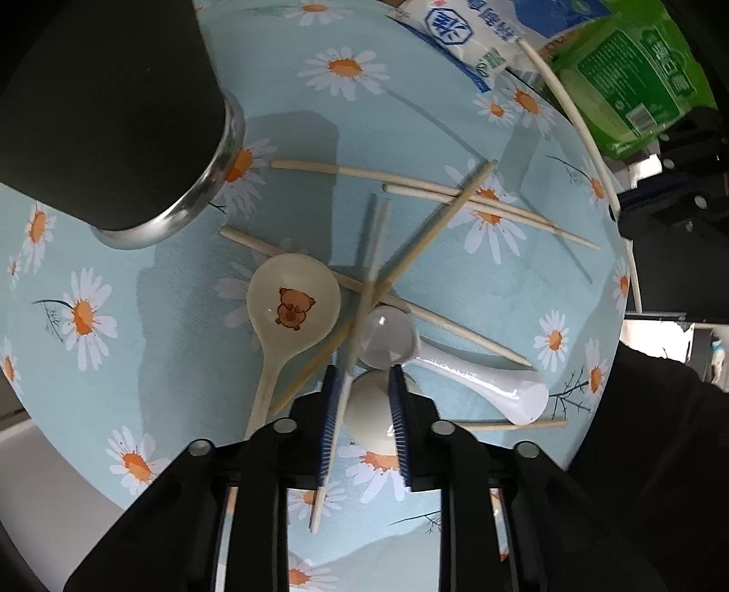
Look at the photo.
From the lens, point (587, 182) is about 18.2 cm away.
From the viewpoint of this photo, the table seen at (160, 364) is 11.7 cm away.
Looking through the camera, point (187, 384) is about 12.1 cm away.
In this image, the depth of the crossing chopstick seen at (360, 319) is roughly 13.8 cm.
